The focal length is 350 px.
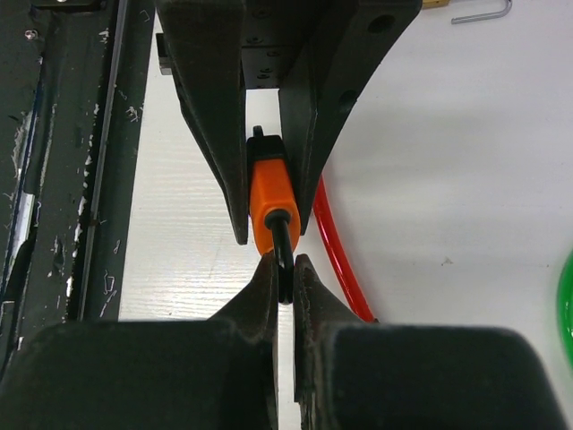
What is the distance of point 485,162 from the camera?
284 mm

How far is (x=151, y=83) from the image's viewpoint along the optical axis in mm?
326

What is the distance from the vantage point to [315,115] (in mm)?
133

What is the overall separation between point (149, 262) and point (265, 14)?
0.236m

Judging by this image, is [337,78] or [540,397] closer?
[540,397]

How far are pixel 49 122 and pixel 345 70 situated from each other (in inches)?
12.73

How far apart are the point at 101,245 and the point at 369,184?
0.801ft

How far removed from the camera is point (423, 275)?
10.74 inches

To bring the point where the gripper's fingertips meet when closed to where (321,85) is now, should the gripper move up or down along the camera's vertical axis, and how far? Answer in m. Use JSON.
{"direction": "up", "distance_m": 0.066}

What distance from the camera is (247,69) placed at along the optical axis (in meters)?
0.156

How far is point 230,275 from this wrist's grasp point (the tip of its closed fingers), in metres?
0.148

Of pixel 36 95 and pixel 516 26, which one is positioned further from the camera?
pixel 36 95

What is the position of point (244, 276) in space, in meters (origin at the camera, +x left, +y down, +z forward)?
(0.036, 0.046, 0.285)

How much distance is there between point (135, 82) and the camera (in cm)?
33.3

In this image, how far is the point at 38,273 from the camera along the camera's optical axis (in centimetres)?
30.0

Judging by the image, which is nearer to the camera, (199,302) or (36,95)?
(199,302)

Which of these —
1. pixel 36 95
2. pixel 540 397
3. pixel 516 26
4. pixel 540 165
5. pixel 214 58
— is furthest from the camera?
pixel 36 95

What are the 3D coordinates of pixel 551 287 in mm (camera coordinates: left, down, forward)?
(-199, 52, 263)

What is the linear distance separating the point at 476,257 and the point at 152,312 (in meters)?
0.263

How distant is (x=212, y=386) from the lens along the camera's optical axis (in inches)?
1.25

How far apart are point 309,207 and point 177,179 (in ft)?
0.579

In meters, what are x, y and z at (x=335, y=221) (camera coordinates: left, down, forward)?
(-0.037, 0.002, 0.286)

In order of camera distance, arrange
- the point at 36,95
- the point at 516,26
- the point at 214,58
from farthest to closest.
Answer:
the point at 36,95, the point at 516,26, the point at 214,58

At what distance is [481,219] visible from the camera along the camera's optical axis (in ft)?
0.907

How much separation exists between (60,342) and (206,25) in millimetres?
86

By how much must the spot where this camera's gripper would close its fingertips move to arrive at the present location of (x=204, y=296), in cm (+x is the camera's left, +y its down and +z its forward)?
(6.9, 4.4, 13.6)

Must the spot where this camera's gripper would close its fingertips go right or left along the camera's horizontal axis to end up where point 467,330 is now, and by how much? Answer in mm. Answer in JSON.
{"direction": "right", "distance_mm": 18}
